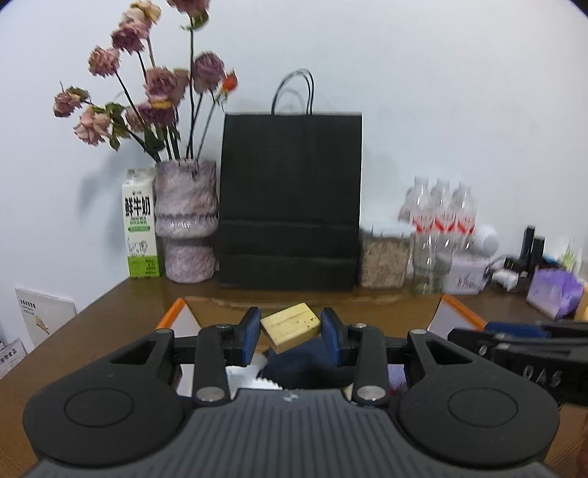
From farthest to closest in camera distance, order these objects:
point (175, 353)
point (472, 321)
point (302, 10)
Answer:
point (302, 10) → point (472, 321) → point (175, 353)

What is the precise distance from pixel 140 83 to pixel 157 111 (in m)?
0.31

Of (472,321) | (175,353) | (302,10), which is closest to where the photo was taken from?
(175,353)

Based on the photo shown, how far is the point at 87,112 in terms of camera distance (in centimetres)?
33.9

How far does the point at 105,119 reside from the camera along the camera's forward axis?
0.36 m

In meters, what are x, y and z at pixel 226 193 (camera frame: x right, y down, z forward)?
(-0.121, -0.096, 0.489)

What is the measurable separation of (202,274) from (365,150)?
44.2cm

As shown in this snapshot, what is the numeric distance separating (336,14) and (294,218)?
0.52 meters

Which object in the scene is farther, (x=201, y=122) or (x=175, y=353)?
(x=201, y=122)

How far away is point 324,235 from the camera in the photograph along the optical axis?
1.633 feet

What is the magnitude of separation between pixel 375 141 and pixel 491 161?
339 millimetres

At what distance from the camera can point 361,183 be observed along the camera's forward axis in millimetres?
588

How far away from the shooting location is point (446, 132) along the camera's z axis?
547 millimetres

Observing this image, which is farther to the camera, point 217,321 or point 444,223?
point 444,223

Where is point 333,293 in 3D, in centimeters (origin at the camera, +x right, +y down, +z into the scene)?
(7.9, 9.0, 50.8)

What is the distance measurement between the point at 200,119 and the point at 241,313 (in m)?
0.46

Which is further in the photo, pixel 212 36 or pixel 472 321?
pixel 212 36

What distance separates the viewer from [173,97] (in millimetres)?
369

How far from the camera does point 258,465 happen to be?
38 millimetres

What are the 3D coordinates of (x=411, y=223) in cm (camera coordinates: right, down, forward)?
(25.5, -4.9, 54.6)

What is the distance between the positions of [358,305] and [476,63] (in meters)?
0.73

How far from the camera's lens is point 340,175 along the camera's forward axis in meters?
0.47

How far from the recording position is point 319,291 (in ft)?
1.70
